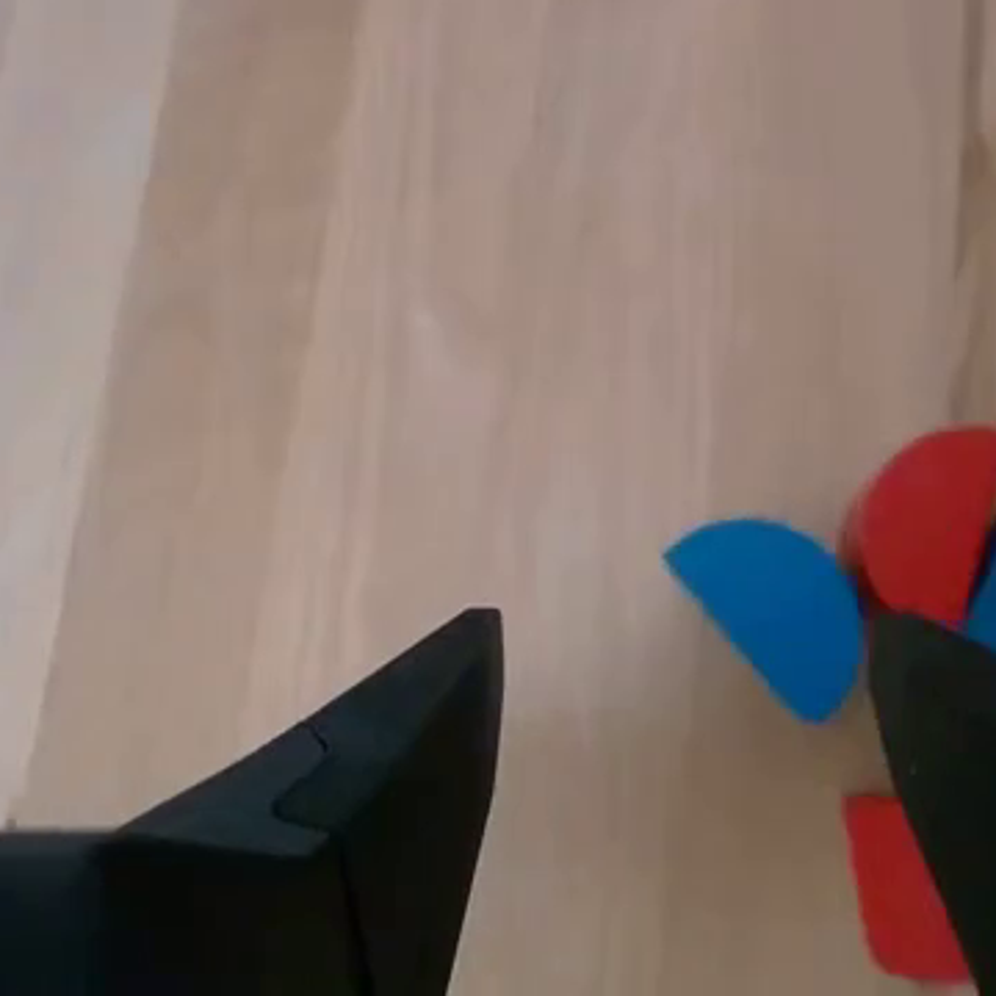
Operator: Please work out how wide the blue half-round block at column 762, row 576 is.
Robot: approximately 0.9 in
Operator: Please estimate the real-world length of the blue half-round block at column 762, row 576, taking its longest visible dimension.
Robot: approximately 1.4 in
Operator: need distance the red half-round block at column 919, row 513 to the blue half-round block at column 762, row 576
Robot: approximately 1.1 in
